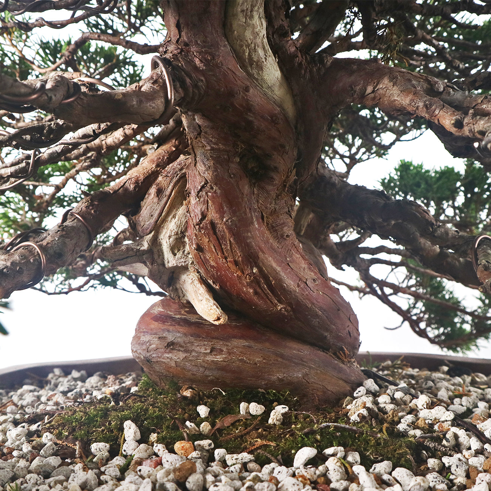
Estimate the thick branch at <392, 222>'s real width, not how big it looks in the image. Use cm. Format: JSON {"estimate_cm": 2.3}
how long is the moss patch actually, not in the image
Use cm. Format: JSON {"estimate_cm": 16.3}
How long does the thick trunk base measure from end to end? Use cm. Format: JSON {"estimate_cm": 11.3}
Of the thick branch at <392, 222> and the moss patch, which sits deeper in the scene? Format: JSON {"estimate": "thick branch"}
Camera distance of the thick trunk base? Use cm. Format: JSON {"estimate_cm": 31.2}
